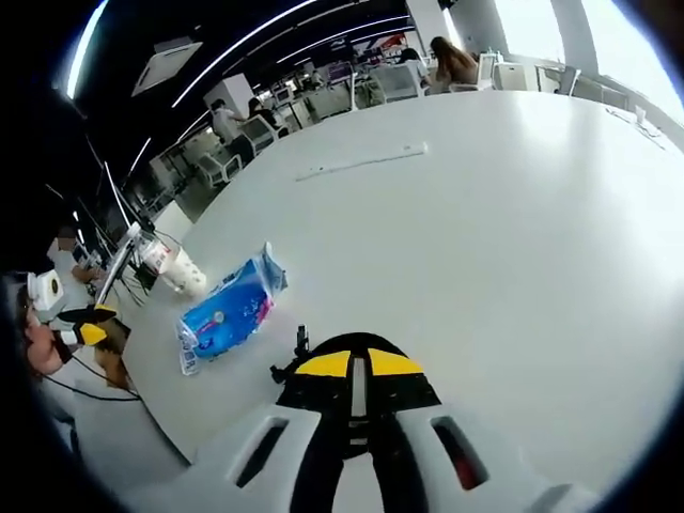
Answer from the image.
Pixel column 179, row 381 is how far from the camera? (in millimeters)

Approximately 213 mm.

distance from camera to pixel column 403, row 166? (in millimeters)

Its depth is about 371 mm.

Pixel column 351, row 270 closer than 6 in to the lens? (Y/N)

N

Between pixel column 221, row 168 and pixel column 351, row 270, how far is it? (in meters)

Roughly 3.059 m.

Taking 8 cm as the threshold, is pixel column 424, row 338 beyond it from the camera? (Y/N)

Y

